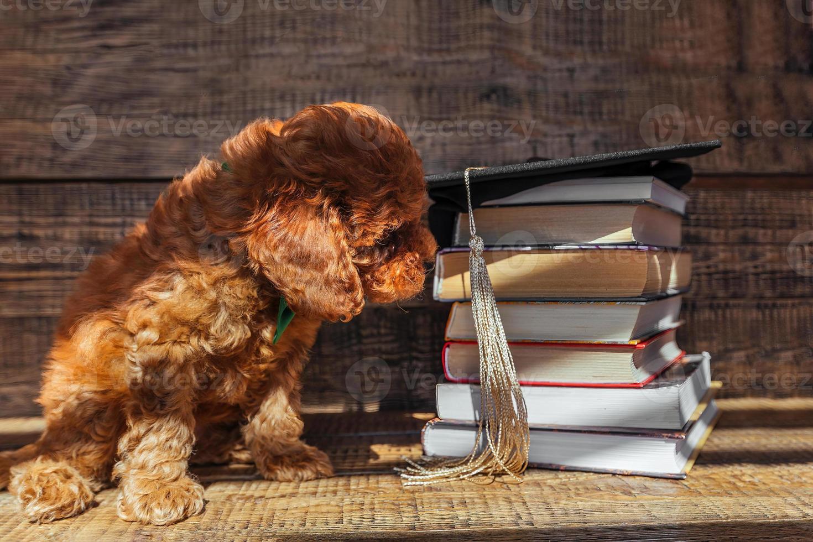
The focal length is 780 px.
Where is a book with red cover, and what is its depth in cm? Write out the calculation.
Position in the image: (572, 361)
Opposite edges: (444, 365), (683, 355)
Size in pixels = √((683 - 444)² + (365 - 355)²) = 239 px
Real size ≈ 18.7 cm
Depth = focal length · real size / size in pixels = 780 · 18.7 / 239 = 61.0 cm
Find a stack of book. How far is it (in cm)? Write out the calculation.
Position in the image: (581, 327)
Opposite edges: (547, 185), (618, 470)
Size in pixels = √((618 - 547)² + (470 - 185)²) = 294 px
Real size ≈ 22.8 cm
Depth = focal length · real size / size in pixels = 780 · 22.8 / 294 = 60.5 cm
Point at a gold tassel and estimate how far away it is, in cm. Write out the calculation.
Position in the image: (494, 394)
Opposite edges: (481, 167), (481, 482)
Size in pixels = 482 - 167 = 315 px
Real size ≈ 23.7 cm
Depth = focal length · real size / size in pixels = 780 · 23.7 / 315 = 58.7 cm
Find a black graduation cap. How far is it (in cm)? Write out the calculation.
Position in the image: (550, 174)
Opposite edges: (433, 198), (721, 145)
Size in pixels = √((721 - 433)² + (198 - 145)²) = 293 px
Real size ≈ 22.7 cm
Depth = focal length · real size / size in pixels = 780 · 22.7 / 293 = 60.4 cm
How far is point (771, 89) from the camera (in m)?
0.795
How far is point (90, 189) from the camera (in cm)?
76.7
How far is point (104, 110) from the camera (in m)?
0.766
